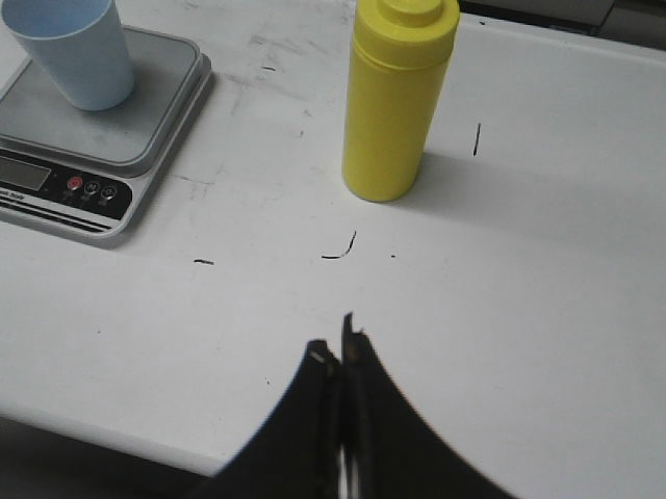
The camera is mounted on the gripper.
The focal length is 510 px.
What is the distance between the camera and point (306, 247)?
15.8 inches.
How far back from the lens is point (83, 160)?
15.6 inches.
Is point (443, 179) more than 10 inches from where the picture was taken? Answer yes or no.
Yes.
